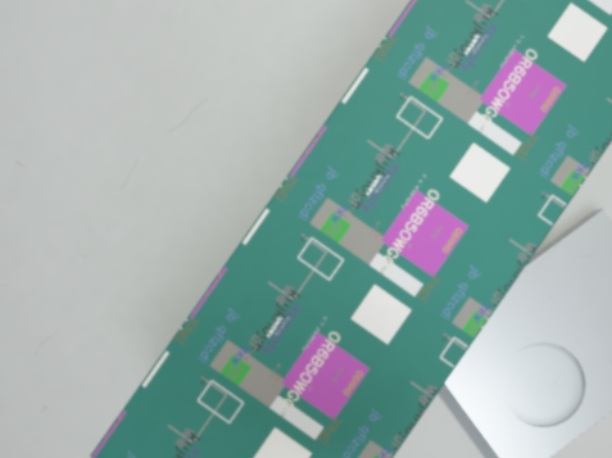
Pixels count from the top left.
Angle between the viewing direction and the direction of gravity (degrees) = 4
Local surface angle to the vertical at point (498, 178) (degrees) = 90
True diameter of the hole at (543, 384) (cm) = 4
